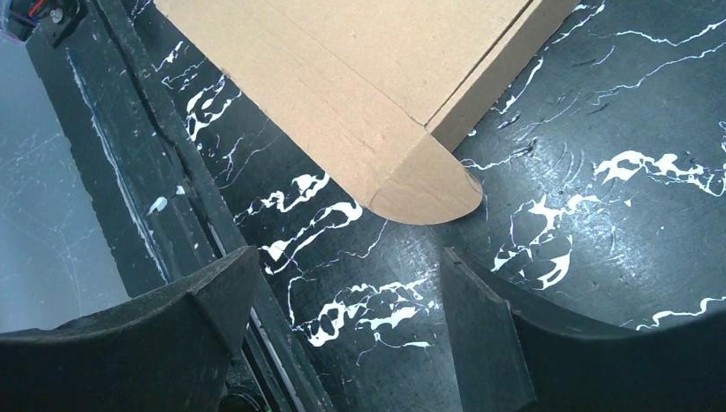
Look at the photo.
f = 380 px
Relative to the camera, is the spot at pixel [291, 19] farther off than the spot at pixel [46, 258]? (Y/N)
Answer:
N
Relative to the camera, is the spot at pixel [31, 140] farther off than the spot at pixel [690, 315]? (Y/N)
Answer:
Y
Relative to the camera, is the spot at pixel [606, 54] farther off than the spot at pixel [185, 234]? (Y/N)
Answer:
N
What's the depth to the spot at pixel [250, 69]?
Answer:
273 mm
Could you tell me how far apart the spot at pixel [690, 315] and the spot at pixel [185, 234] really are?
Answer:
396 mm
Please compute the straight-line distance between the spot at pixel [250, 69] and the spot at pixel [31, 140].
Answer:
410 mm
